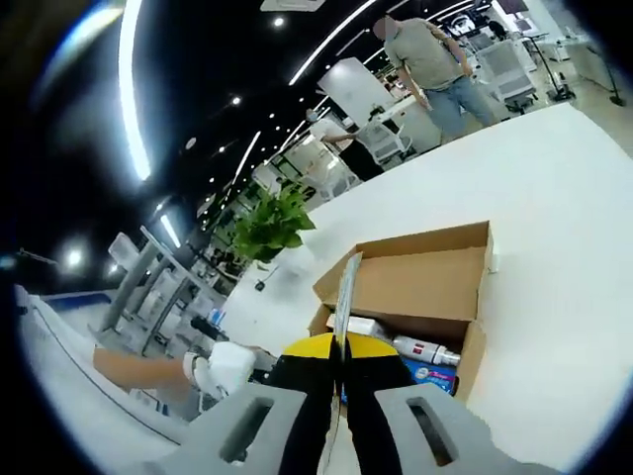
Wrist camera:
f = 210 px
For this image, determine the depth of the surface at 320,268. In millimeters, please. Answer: ~742 mm.
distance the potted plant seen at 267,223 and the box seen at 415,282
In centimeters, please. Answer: ~54.5 cm.
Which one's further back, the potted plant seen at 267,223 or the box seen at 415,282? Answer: The potted plant.
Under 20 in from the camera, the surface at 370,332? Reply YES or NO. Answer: YES.
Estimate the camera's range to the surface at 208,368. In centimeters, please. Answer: ~19.9 cm.
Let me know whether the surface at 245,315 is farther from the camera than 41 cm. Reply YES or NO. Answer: YES.
